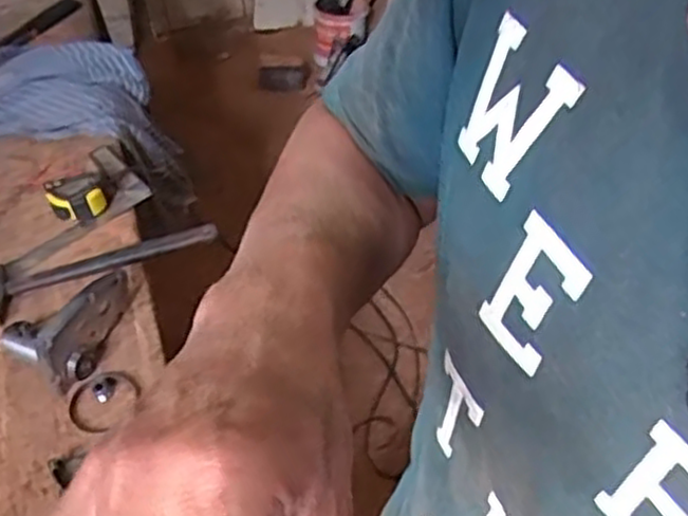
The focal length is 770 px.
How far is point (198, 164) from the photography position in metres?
2.222

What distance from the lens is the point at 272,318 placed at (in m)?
0.282

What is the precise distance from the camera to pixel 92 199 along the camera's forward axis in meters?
1.029

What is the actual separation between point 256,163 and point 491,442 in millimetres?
2060

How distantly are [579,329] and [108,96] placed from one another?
42.33 inches

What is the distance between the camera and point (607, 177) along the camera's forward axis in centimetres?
25.4

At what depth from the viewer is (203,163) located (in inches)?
88.20

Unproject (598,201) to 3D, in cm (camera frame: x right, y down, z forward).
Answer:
(8.5, -1.9, 25.8)

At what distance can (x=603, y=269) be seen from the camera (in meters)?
0.258

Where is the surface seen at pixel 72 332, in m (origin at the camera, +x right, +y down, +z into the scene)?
(-0.301, 0.083, 0.846)

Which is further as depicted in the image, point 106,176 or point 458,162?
point 106,176

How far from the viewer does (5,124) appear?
1158mm

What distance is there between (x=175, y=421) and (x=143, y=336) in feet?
2.331

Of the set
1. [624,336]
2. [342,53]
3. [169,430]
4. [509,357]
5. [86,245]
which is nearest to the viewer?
[169,430]

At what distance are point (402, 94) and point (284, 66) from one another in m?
2.310

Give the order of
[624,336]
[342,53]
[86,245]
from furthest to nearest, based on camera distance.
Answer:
[342,53] > [86,245] > [624,336]

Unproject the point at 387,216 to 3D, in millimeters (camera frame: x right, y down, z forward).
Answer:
(24, -23, 420)

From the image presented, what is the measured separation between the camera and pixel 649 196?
24.1 centimetres

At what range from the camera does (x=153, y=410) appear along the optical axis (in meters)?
0.240

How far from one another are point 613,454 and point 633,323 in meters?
0.055

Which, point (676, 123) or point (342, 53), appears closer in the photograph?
point (676, 123)

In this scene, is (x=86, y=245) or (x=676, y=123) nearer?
(x=676, y=123)

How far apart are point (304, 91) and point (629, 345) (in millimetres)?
2414
